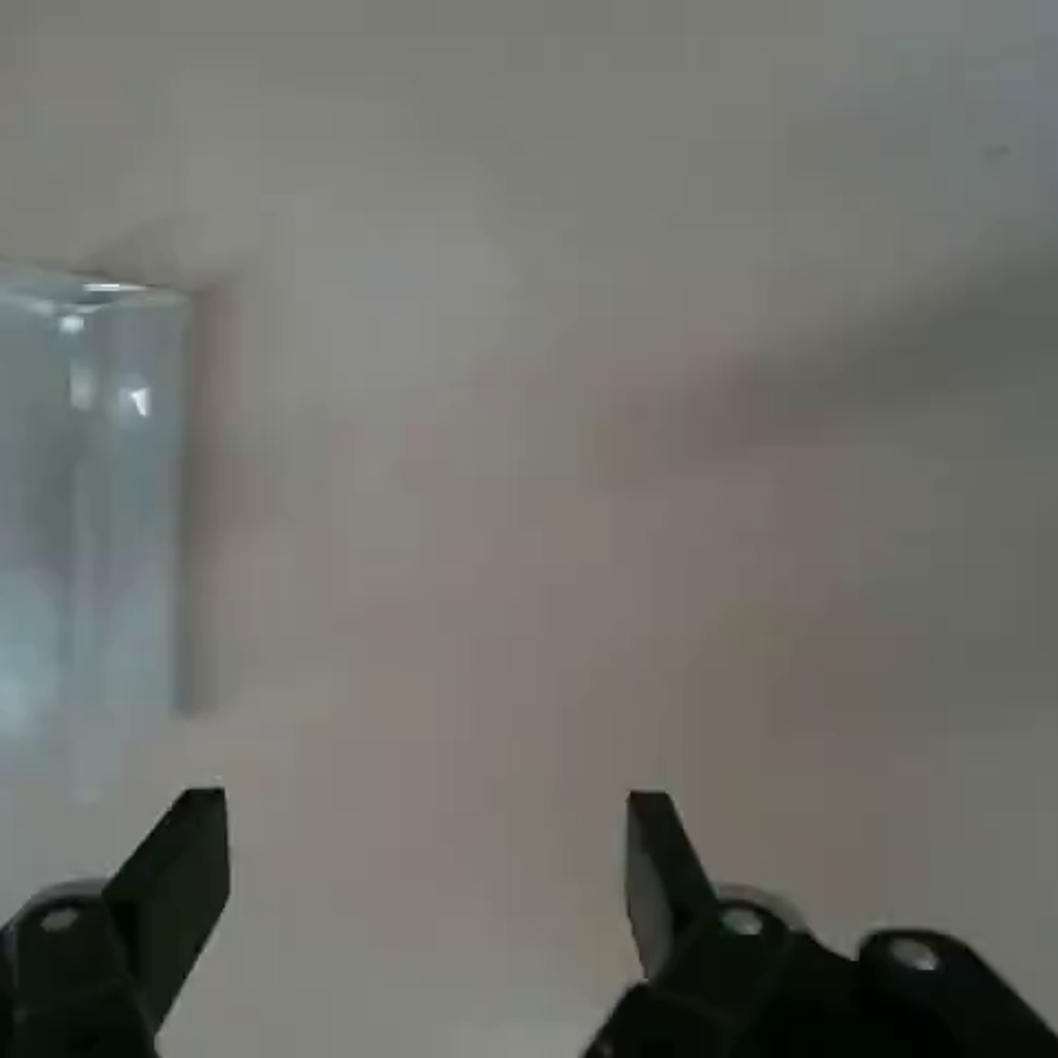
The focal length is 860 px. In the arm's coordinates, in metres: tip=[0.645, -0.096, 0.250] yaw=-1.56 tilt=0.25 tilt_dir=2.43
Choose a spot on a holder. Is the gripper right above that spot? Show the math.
Holder: at (51, 532)
Where the gripper would land: (558, 482)
Error right in the picture ≈ -0.260 m
Error up in the picture ≈ -0.032 m
Picture right, in the arm's axes = (cos(yaw), sin(yaw)) = (cos(-1.56), sin(-1.56)) = (0.011, -1.000)
Picture up, in the arm's axes = (-sin(yaw), cos(yaw)) = (1.000, 0.011)
Move = error right × picture right + error up × picture up = -0.260 × (0.011, -1.000) + (-0.032) × (1.000, 0.011) = (-0.035, 0.260) m
New position = tip + move = (0.645, -0.096) + (-0.035, 0.260) = (0.610, 0.164) m
Distance to move = √((-0.035)² + 0.260²) = 0.262 m
Lined up (within 0.02 m)? 0.262 ≥ 0.02, so no
